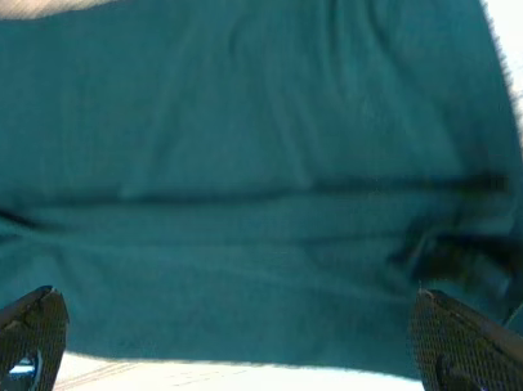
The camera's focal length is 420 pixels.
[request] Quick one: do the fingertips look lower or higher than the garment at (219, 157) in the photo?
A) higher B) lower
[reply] B)
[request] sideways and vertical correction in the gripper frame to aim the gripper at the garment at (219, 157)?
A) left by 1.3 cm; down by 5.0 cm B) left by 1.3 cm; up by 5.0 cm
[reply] A)
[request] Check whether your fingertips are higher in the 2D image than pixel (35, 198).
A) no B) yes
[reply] A)
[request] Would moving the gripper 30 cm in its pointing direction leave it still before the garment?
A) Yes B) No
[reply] B)
